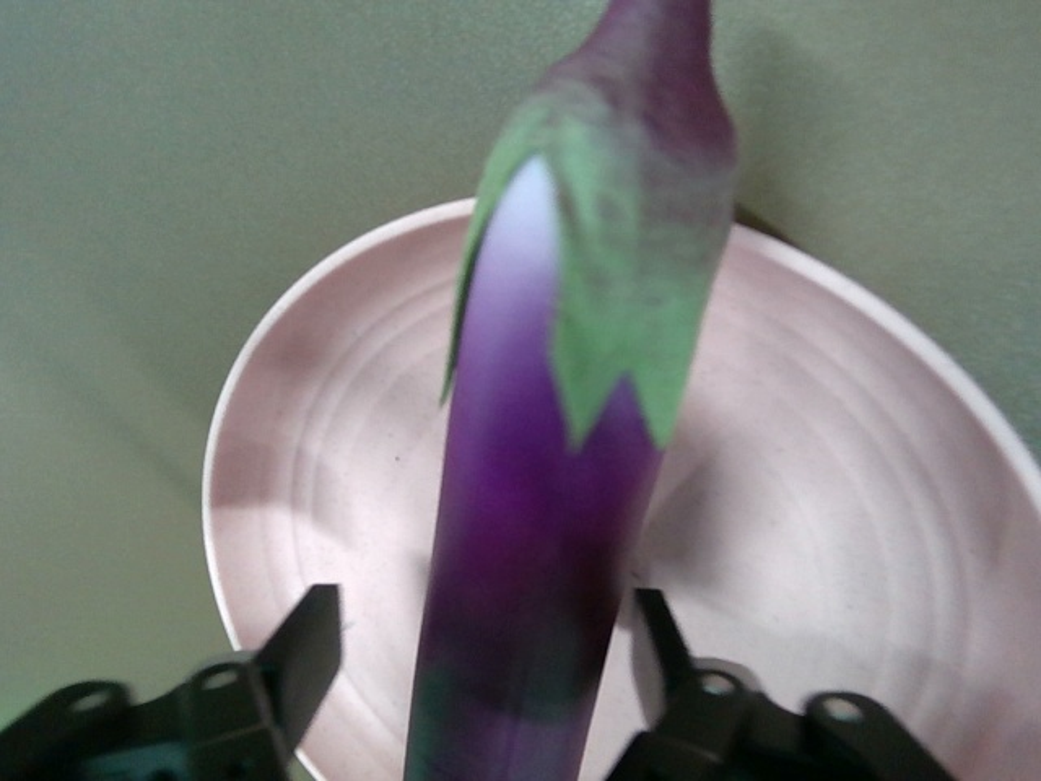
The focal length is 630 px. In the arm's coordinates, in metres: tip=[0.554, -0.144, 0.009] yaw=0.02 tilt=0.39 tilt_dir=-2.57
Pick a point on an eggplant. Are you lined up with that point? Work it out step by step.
Eggplant: at (539, 552)
Where the gripper would land: (486, 635)
Error right in the picture: about 0.030 m
Error up in the picture: about 0.054 m
Picture right, in the arm's axes = (cos(yaw), sin(yaw)) = (cos(0.02), sin(0.02)) = (1.000, 0.020)
Picture up, in the arm's axes = (-sin(yaw), cos(yaw)) = (-0.020, 1.000)
Move = error right * picture right + error up * picture up = 0.030 * (1.000, 0.020) + 0.054 * (-0.020, 1.000) = (0.029, 0.055) m
New position = tip + move = (0.554, -0.144) + (0.029, 0.055) = (0.583, -0.089) m
Length of the move = sqrt(0.029^2 + 0.055^2) = 0.062 m
Lined up (within 0.02 m)? 0.062 >= 0.02, so no
